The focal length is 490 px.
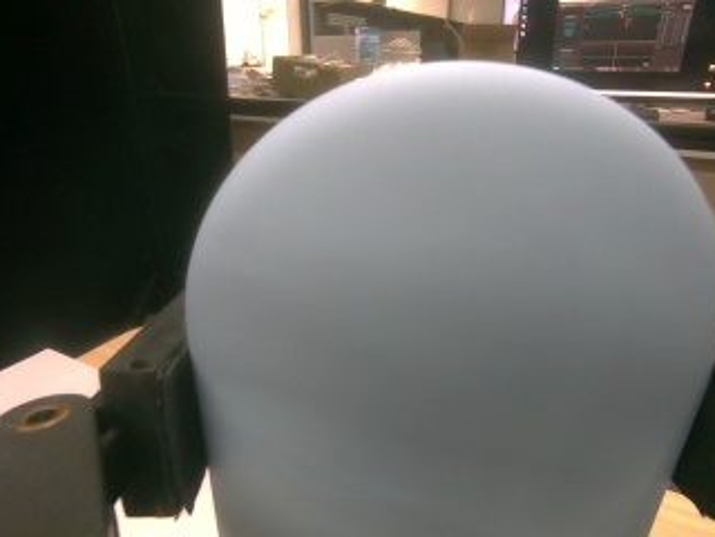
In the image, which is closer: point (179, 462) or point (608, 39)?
point (179, 462)

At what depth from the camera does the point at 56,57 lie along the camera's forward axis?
1.057 m

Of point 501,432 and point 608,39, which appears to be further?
point 608,39

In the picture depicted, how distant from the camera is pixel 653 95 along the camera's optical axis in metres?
1.448

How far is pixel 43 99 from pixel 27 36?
121 mm

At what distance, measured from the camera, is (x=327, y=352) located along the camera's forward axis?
6.4cm

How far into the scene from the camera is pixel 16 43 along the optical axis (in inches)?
39.41

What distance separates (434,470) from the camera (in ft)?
0.214

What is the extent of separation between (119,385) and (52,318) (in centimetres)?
130.3

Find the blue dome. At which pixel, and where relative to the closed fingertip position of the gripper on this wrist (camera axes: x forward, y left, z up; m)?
[456,278], offset (-0.052, 0.001, 0.007)

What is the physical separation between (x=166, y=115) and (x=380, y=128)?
4.287 feet

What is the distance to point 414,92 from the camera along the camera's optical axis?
0.063 m

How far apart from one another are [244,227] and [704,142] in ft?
2.997

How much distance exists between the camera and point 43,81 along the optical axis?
3.448 feet

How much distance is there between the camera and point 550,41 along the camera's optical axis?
1.519 m

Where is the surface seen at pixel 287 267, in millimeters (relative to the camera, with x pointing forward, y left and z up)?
(63, 9, 0)

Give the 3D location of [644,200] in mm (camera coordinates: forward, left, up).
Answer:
(59, -36, 9)

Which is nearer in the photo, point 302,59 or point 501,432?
point 501,432
